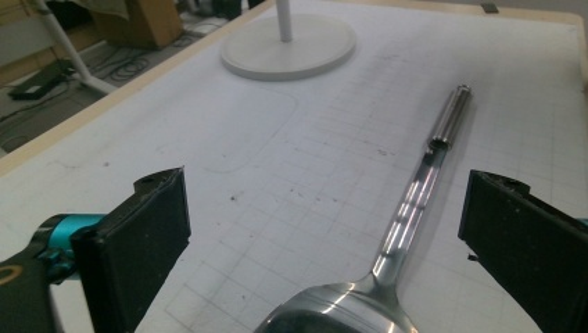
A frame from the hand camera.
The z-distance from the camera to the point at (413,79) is 37.4 cm.
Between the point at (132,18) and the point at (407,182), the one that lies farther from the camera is the point at (132,18).
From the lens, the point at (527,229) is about 7.0 cm away.
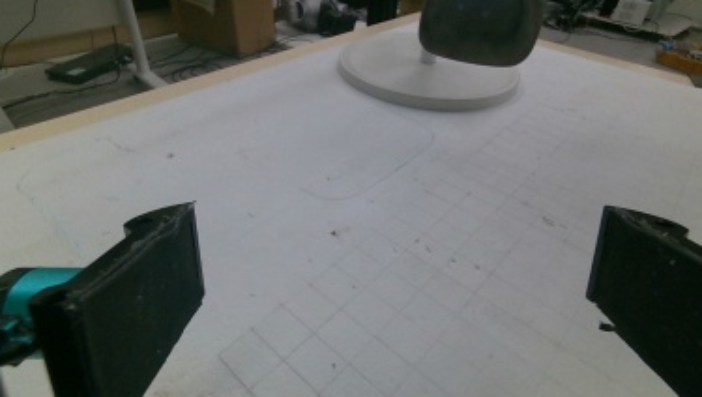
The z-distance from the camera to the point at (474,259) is 24.6 cm.
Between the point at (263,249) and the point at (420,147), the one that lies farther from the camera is the point at (420,147).
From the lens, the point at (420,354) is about 19.5 cm away.
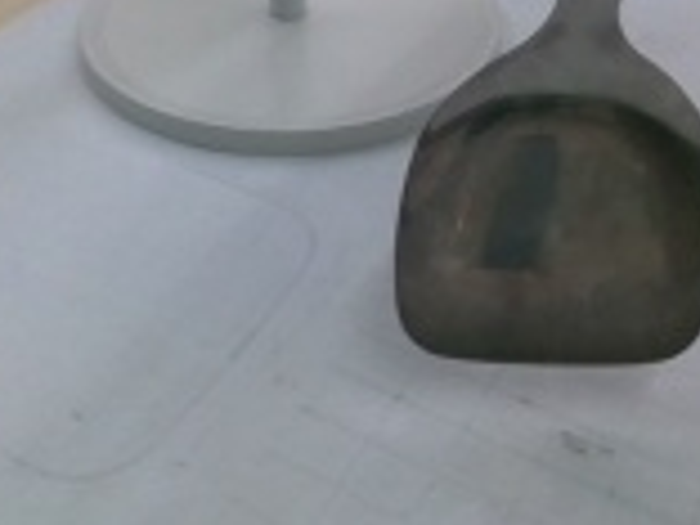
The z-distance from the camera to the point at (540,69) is 26.4 cm.
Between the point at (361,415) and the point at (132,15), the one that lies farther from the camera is the point at (132,15).
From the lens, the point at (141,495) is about 29.1 cm away.
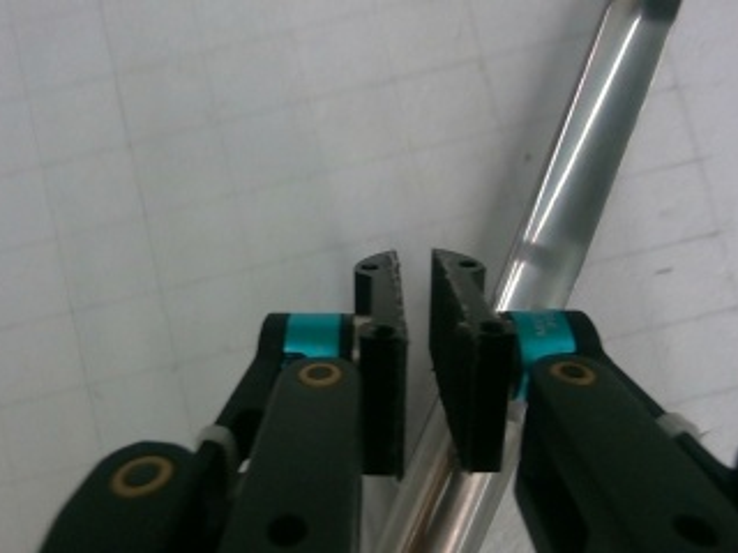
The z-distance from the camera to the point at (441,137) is 13.0 cm.
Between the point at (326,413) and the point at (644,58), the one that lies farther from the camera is the point at (644,58).
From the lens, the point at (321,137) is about 13.0 cm away.
